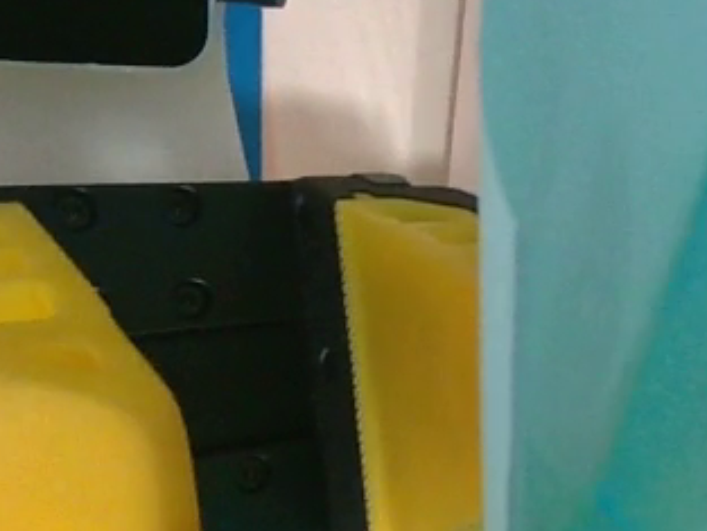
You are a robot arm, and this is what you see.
For the point at (335, 412) and the point at (419, 71), which is farther from the camera?
The point at (419, 71)
Checking: how far is the point at (423, 258) from my camera right now?
11.9 cm
Please tell me the depth of the point at (364, 59) as seen from the camera.
66.5 cm
